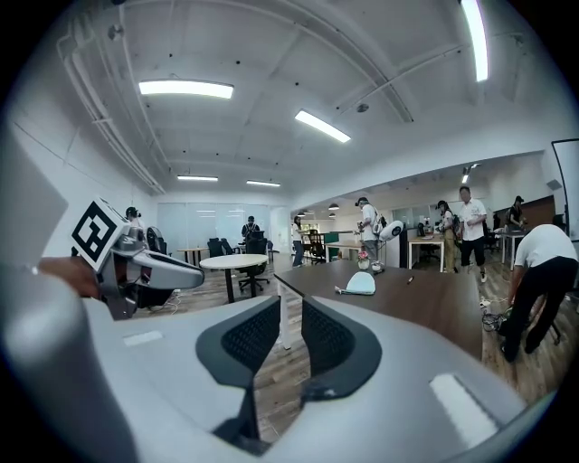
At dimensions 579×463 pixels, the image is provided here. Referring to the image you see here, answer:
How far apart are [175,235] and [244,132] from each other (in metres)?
4.009

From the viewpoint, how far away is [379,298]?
0.517 m

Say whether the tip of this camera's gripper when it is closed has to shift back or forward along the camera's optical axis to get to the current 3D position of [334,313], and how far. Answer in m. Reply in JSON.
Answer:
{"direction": "back", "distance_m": 0.031}

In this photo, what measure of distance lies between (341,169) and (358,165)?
1.898 ft

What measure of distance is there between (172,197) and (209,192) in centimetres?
139.5

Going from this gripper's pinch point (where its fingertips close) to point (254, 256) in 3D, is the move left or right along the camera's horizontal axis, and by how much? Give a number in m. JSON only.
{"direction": "left", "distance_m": 0.583}

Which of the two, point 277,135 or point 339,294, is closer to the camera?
point 339,294

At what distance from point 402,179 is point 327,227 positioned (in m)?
3.751

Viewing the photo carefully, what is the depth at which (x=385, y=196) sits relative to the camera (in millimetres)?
4564

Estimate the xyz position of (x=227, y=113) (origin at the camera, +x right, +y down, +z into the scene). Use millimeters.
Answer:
(-1392, -2502, 2241)

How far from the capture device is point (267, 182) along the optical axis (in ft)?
14.453

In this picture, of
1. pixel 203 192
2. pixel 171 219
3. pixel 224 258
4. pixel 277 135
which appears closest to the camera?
pixel 224 258

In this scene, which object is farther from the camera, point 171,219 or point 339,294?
point 171,219

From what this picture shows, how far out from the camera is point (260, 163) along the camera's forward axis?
4494 millimetres

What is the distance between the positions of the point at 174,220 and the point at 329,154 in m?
5.734

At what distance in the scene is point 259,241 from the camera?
2524mm

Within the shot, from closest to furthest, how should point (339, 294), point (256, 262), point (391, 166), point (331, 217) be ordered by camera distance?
point (339, 294)
point (256, 262)
point (391, 166)
point (331, 217)

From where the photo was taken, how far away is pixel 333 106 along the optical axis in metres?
2.216

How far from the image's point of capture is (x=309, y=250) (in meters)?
4.367

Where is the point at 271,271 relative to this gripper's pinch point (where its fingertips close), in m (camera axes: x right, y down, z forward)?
(-0.551, 1.101, 3.506)

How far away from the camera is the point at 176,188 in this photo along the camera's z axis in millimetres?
4001

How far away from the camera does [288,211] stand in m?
6.066

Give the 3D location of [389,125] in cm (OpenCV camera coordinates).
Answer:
(226.3, -243.6, 230.3)

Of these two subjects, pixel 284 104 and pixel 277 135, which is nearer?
pixel 284 104

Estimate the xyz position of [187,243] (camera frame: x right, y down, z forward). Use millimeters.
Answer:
(-3649, 492, 4071)

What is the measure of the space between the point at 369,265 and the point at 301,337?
95.4 centimetres

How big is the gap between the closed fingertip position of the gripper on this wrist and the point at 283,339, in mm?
1307
